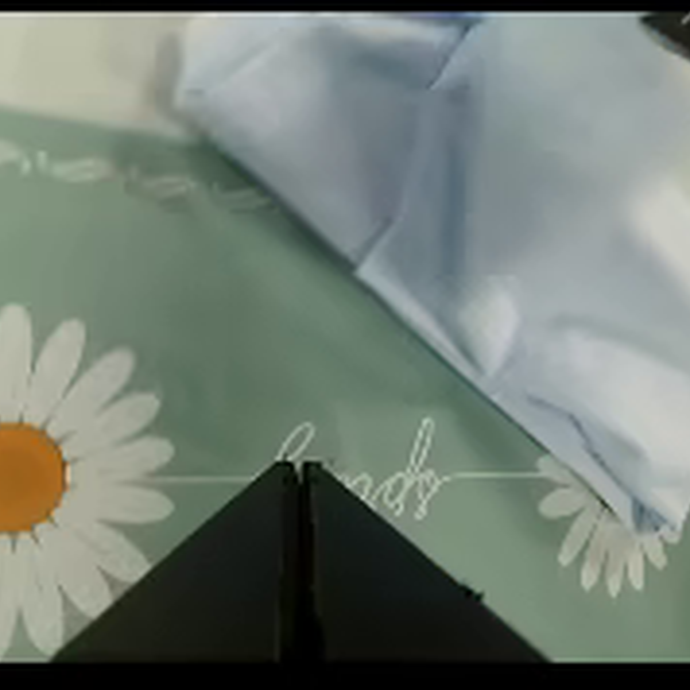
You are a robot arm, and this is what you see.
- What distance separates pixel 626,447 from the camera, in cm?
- around 48.8 centimeters
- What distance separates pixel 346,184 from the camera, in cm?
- around 40.4 centimeters
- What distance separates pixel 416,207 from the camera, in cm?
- around 42.5 centimeters
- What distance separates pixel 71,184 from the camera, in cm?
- around 33.3 centimeters
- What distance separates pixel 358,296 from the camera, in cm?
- around 40.1 centimeters
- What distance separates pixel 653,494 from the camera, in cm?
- around 49.9 centimeters
